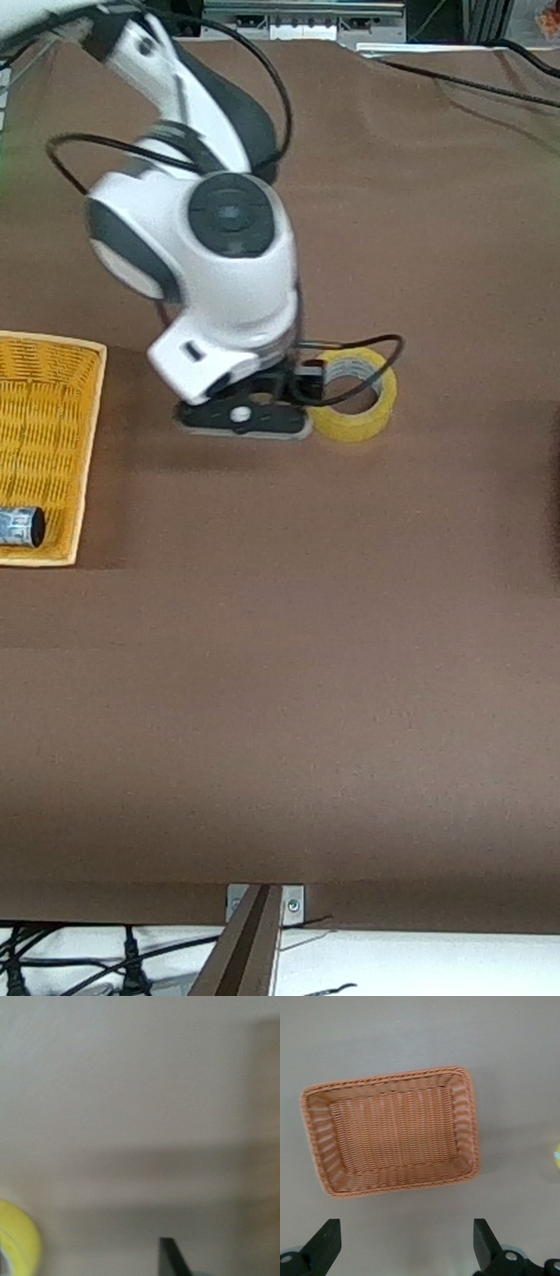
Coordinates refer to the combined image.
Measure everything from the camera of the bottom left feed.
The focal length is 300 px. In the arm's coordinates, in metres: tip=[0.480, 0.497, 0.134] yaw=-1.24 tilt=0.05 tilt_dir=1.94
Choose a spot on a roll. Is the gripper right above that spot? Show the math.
Roll: pixel (22, 1246)
Where the gripper would land: (97, 1180)
Offset right in the image: about -0.064 m
Offset up in the image: about -0.048 m
Image right, in the arm's axes = (cos(yaw), sin(yaw)) = (cos(-1.24), sin(-1.24)) = (0.325, -0.946)
Image up, in the arm's axes = (-sin(yaw), cos(yaw)) = (0.946, 0.325)
Move = offset right * image right + offset up * image up = -0.064 * (0.325, -0.946) + (-0.048) * (0.946, 0.325) = (-0.066, 0.045) m
Goal = tip + move = (0.480, 0.497) + (-0.066, 0.045) = (0.414, 0.542) m
Distance to move = sqrt((-0.066)^2 + 0.045^2) = 0.080 m
Lined up (within 0.02 m)? 0.080 >= 0.02, so no
